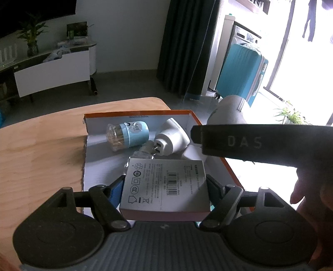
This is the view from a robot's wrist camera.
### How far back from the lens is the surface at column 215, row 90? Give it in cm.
146.2 centimeters

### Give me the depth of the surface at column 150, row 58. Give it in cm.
141.4 centimeters

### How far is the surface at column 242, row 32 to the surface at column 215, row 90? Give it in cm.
72.6 centimeters

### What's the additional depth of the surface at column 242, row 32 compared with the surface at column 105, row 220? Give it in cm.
108.6 centimeters

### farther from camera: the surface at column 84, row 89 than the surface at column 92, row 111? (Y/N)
Y

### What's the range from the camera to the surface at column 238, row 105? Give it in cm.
17.9 centimeters

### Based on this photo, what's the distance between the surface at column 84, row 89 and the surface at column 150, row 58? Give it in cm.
72.2 centimeters

